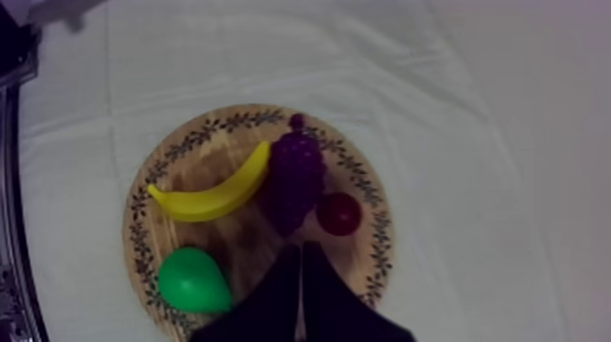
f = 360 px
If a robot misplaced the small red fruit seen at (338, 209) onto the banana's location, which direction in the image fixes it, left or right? right
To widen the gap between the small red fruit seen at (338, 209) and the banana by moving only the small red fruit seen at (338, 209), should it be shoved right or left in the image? right
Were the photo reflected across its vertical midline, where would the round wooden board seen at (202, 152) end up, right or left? right
